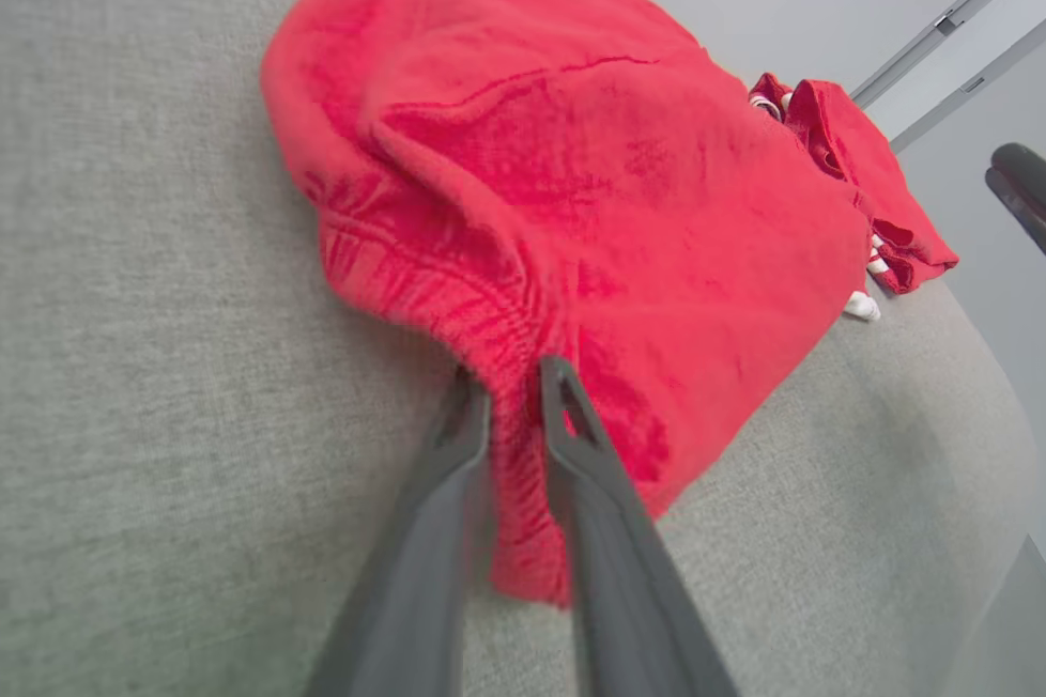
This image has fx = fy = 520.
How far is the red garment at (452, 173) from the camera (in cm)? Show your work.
Physical size ≈ 17.8 cm
Opposite edges: (288, 16), (730, 440)
Size in the image = sqrt((730 - 288)^2 + (440 - 16)^2) = 612 px
Depth = focal length * physical size / size in the image = 520 * 17.8 / 612 = 15.1 cm
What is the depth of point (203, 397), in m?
0.112
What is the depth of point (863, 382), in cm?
26.7
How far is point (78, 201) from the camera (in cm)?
11.6
